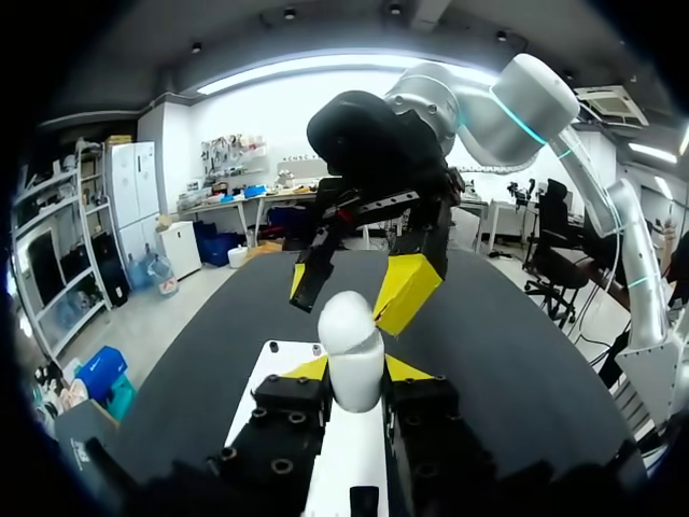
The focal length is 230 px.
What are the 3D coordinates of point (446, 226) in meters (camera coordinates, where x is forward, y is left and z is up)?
(0.118, -0.047, 0.025)

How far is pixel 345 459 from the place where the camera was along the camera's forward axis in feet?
0.51

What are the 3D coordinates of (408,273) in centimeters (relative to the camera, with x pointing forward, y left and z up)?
(10.3, -2.2, -0.1)

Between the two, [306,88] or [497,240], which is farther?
[497,240]

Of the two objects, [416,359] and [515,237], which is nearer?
[416,359]

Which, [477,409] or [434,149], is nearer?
[434,149]

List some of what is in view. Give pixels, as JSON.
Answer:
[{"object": "white earbud case", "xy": [347, 324]}]

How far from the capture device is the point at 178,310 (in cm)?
156.3

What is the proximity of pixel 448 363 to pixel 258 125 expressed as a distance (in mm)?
3472

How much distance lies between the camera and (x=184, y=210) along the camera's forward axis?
235.0 centimetres

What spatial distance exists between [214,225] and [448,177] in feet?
11.22

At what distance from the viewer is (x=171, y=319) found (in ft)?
4.75

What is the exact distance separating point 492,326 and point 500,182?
9.530 ft

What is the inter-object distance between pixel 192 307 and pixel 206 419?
1.99 metres

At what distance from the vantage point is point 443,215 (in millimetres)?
118

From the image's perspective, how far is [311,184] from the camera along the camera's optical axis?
2.68 metres

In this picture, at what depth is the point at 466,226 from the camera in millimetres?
2709

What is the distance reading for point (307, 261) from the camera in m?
0.18
